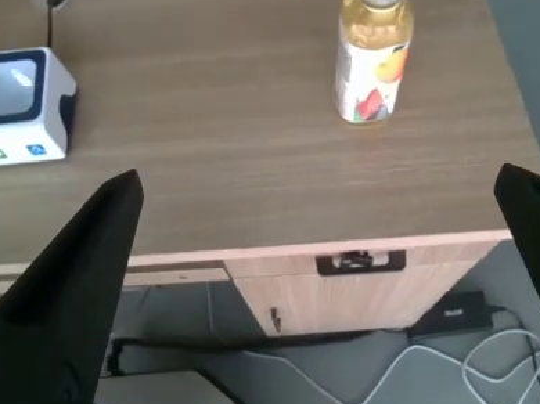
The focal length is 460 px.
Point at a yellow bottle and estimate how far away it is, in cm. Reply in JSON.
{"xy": [373, 43], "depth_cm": 40.4}
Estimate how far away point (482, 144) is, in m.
0.490
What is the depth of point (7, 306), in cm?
7.8
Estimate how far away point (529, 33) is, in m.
1.505
